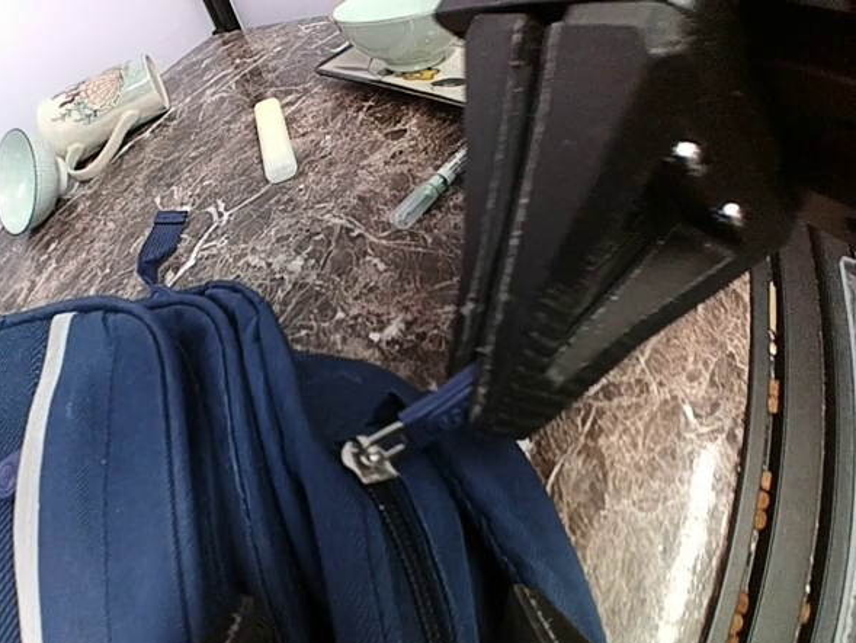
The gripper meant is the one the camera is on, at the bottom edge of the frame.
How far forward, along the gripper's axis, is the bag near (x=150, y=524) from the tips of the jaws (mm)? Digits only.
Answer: 16
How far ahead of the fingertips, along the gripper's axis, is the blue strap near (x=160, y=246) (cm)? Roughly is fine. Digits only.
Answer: 27
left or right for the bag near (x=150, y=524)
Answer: left
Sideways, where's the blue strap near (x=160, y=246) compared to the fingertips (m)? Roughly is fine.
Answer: left: 0.16
